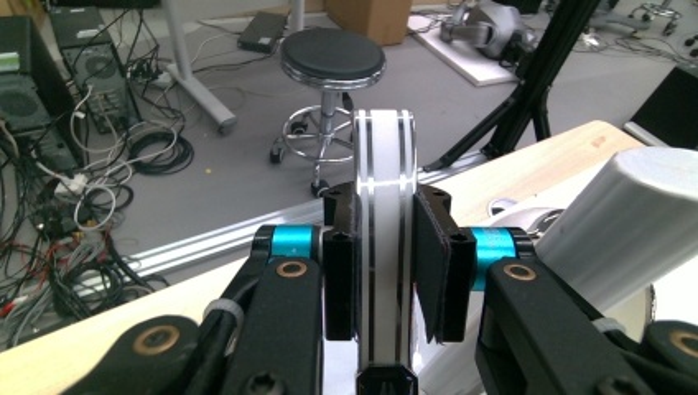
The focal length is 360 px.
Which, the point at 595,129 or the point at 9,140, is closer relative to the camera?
the point at 595,129

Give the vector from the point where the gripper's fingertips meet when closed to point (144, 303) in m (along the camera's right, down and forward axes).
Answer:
(-0.188, 0.085, 0.196)

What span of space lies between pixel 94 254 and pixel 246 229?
0.416 meters

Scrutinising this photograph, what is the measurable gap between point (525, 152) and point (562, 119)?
60.81 inches

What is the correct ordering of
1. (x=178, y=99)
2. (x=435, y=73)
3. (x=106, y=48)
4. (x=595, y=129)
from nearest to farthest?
(x=595, y=129)
(x=106, y=48)
(x=178, y=99)
(x=435, y=73)

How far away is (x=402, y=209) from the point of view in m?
0.096

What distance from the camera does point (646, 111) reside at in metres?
1.693

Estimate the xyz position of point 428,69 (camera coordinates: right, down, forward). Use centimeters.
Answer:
(45.1, -72.7, 202.8)

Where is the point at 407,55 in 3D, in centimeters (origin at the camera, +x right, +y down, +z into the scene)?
(34.6, -85.0, 212.5)

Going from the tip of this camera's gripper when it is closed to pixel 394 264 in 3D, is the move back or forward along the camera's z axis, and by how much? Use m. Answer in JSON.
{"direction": "back", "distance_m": 0.021}

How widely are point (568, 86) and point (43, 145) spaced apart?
2469 millimetres

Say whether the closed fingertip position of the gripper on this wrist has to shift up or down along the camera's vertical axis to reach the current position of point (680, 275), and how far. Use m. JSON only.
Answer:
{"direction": "down", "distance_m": 0.075}

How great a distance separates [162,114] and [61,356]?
136.4 centimetres

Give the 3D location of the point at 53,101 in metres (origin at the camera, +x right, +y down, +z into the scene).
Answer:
(-0.921, -0.301, 1.103)

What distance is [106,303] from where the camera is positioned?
90.2cm

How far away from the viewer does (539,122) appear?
1267 millimetres

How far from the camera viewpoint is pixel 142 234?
1074mm

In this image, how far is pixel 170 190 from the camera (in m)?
1.202

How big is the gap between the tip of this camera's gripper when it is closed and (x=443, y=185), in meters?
0.364

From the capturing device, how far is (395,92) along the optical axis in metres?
1.813

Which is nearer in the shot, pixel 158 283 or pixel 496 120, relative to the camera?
pixel 158 283

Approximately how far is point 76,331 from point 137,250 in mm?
848

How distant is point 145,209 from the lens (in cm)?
113.6

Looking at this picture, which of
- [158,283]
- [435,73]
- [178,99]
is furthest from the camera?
[435,73]

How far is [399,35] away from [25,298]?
2110mm

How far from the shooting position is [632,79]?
2.226m

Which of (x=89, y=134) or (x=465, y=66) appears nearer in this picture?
(x=89, y=134)
